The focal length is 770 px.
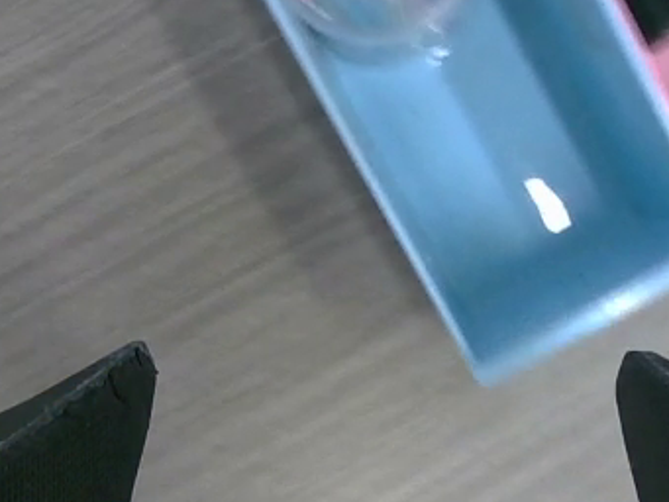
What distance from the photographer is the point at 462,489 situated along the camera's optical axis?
0.27 m

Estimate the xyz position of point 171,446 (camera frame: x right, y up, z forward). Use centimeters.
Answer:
(-5.6, -6.8, 27.3)

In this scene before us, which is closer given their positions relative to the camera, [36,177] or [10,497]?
[10,497]

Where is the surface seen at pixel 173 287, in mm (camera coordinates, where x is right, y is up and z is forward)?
(-54, -12, 270)

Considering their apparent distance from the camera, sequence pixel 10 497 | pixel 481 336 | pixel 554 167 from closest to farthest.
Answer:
pixel 10 497, pixel 481 336, pixel 554 167

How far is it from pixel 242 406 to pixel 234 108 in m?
0.10

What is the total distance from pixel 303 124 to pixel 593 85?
96 mm

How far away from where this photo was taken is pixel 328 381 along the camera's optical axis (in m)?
0.27

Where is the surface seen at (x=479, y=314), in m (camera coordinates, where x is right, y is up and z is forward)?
(0.043, -0.019, 0.226)

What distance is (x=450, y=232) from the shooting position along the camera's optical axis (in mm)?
260

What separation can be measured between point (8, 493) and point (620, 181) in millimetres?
207

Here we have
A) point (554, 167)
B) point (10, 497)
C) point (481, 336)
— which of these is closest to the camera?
point (10, 497)

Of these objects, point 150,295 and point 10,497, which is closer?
point 10,497

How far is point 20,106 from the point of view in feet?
0.88

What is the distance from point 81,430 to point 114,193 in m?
0.16

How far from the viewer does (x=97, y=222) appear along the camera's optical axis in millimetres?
270

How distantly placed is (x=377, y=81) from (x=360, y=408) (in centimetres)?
11.2

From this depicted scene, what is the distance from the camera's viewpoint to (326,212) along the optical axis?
0.27 m

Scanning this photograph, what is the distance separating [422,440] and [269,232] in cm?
9.0

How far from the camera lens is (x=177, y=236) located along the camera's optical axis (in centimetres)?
26.9

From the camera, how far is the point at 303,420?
27.0cm

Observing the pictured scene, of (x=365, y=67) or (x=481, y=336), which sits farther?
(x=365, y=67)

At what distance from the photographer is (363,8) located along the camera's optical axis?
0.700 ft
